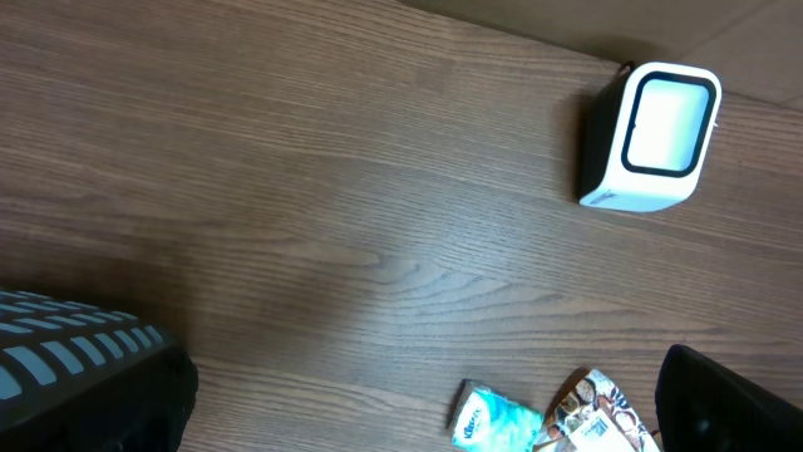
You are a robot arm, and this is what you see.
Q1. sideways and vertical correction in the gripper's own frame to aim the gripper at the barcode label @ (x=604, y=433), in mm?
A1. Right: 183 millimeters and down: 259 millimeters

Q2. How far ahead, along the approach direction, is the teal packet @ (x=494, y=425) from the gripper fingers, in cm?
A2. 17.5 centimeters

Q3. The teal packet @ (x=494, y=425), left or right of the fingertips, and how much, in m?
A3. Right: 0.081 meters

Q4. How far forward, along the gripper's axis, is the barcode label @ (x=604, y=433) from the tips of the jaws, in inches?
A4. 7.0 inches

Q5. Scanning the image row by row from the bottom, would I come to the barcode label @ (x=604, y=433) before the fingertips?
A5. Yes

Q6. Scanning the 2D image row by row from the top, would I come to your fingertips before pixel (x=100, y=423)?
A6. Yes

